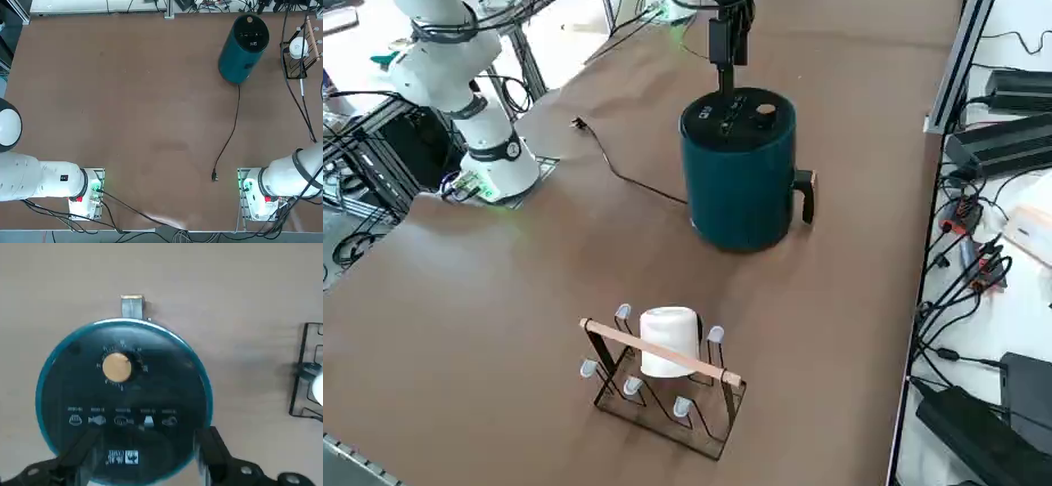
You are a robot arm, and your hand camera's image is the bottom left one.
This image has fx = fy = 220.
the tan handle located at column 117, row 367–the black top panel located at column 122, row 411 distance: 0.06 metres
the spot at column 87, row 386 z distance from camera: 0.25 metres
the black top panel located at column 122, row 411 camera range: 0.25 metres
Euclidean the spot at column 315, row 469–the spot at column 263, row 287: 0.48 metres
